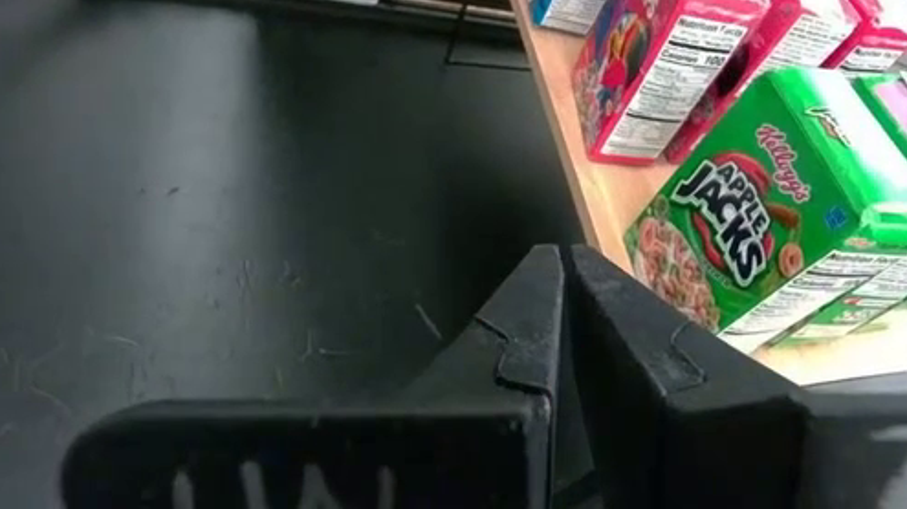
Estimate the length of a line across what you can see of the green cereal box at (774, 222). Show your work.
Actual size ≈ 8.0 cm
Opposite edges: (710, 133), (830, 299)
Size in pixels = √((830 − 710)² + (299 − 133)²) = 205 px
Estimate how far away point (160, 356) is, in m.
0.340
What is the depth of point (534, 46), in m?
0.395
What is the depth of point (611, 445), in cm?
7.7
